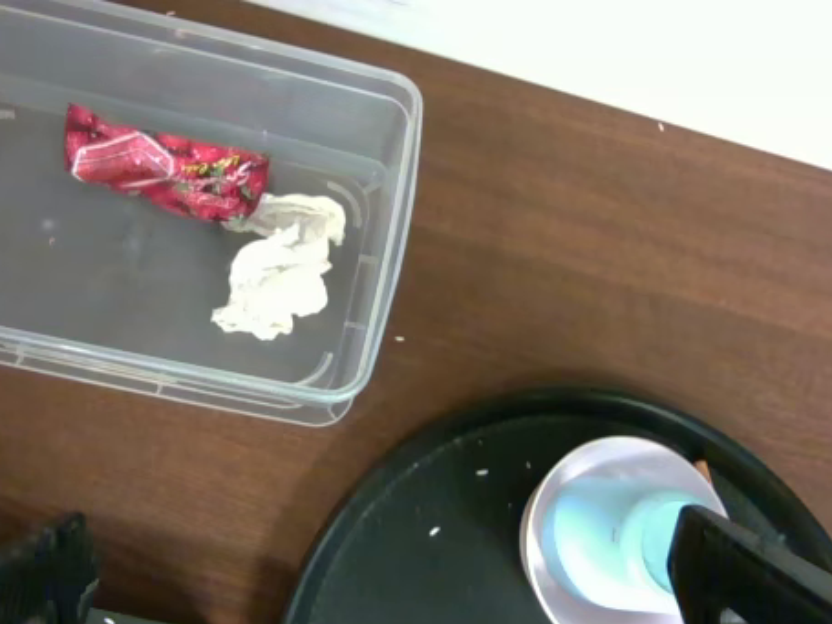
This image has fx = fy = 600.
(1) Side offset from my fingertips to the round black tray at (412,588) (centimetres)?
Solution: 1.4 centimetres to the right
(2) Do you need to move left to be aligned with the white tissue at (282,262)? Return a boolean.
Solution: True
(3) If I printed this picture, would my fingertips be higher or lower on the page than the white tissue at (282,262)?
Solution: Lower
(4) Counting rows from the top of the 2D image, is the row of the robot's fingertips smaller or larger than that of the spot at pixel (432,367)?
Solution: Larger
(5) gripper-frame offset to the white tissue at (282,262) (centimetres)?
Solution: 6.5 centimetres to the left / 5.1 centimetres down / 27.4 centimetres forward
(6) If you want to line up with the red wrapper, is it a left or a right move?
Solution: Left
